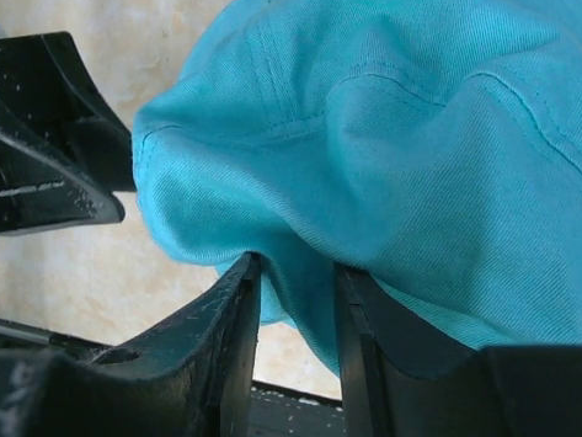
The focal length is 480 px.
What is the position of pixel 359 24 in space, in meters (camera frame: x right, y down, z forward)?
(0.022, -0.063, 0.152)

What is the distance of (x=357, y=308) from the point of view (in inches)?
3.97

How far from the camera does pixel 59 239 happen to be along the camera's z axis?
0.56m

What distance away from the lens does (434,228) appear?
5.16 inches

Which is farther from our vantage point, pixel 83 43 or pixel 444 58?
pixel 83 43

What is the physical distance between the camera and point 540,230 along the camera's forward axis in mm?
126

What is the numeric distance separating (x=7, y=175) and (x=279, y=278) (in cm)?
19.3

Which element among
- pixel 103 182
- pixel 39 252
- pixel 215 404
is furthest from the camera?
pixel 39 252

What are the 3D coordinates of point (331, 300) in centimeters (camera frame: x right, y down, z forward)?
(1.3, 2.5, 15.0)

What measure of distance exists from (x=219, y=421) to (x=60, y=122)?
0.876 ft

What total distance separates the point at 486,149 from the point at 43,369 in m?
0.12

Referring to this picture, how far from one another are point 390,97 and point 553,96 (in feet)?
0.15

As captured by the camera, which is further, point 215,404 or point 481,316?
point 481,316

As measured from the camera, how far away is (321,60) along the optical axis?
156mm

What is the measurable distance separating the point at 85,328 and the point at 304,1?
0.53 meters

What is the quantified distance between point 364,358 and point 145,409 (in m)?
0.04

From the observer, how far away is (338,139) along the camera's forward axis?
0.14 metres

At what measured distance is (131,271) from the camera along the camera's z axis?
0.53 m

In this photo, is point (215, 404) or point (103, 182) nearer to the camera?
point (215, 404)

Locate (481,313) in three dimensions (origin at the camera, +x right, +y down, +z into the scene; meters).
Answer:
(0.051, 0.025, 0.128)

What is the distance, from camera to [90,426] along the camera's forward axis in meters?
0.04

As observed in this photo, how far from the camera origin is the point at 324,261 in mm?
147

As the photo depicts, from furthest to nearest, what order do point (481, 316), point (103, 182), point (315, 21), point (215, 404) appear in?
point (103, 182) → point (315, 21) → point (481, 316) → point (215, 404)
